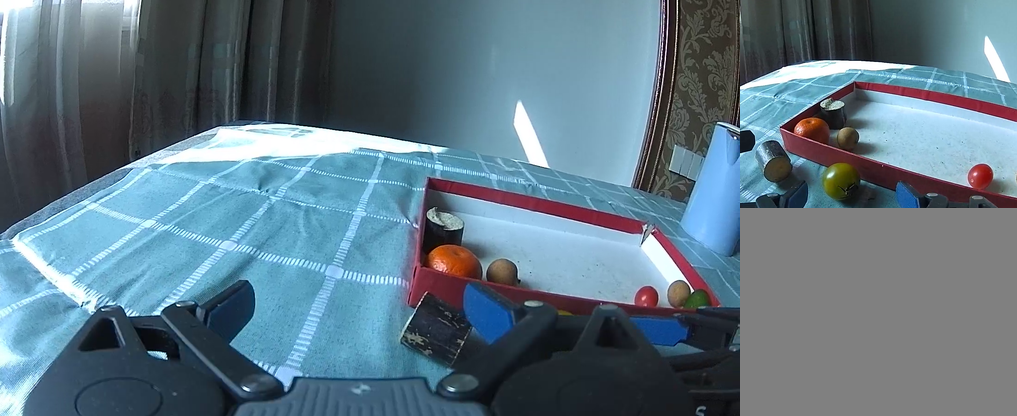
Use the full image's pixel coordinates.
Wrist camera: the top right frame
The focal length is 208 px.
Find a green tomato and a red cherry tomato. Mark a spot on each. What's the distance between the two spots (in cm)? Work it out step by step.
Green tomato: pixel (840, 181), depth ≈ 17.1 cm
Red cherry tomato: pixel (980, 176), depth ≈ 16.6 cm
Difference across the image ≈ 13.1 cm
Depth difference = 17.1 − 16.6 = 0.5 cm
Distance = √(difference across the image² + depth difference²) = √(13.1² + 0.5²) = 13.1 cm
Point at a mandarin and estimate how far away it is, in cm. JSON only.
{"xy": [811, 130], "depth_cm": 23.6}
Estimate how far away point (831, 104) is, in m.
0.297
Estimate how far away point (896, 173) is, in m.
0.171
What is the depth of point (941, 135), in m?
0.261
